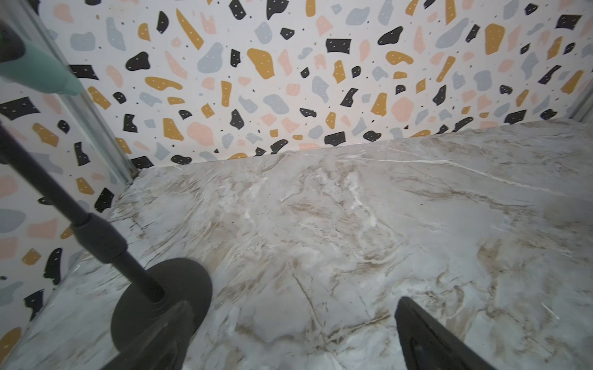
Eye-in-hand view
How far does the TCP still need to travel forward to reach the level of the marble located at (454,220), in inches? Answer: 8.6 in.
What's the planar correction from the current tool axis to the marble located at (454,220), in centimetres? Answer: Right by 26.7 cm and down by 9.7 cm.
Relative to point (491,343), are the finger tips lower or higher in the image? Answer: Higher.
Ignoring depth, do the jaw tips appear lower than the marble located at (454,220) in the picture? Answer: Yes.
